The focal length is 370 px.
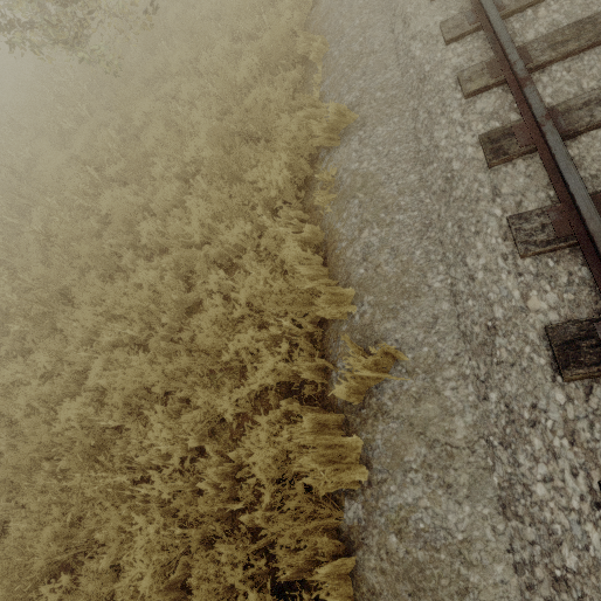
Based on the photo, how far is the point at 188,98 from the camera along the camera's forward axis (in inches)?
316

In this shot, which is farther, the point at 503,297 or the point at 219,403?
the point at 219,403

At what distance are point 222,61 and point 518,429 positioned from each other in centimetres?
865

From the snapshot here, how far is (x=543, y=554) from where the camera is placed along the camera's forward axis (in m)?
2.06

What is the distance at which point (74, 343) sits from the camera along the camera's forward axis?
6.16 metres

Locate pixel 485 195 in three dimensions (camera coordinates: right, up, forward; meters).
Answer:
(1.69, 0.93, 3.34)

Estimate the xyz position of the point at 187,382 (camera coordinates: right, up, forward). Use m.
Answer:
(-1.38, -1.05, 4.70)

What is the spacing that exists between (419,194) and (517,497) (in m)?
2.89

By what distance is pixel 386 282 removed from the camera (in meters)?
3.60

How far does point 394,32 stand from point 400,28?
112 millimetres

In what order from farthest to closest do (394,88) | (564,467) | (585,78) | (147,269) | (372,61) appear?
1. (147,269)
2. (372,61)
3. (394,88)
4. (585,78)
5. (564,467)

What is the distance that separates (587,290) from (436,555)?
85.3 inches

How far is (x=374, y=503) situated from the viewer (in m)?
2.79

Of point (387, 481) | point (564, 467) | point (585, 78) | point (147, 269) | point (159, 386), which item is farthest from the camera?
point (147, 269)

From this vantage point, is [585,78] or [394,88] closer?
[585,78]

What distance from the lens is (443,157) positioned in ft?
12.6

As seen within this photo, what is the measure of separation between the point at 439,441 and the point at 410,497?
0.46 meters

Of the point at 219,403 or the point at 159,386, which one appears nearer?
the point at 219,403

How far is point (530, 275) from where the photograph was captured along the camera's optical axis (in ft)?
9.24

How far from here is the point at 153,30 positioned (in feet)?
33.9

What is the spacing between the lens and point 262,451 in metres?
3.21

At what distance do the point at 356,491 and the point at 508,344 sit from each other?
169 centimetres

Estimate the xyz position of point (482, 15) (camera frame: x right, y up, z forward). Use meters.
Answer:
(2.09, 3.21, 4.36)
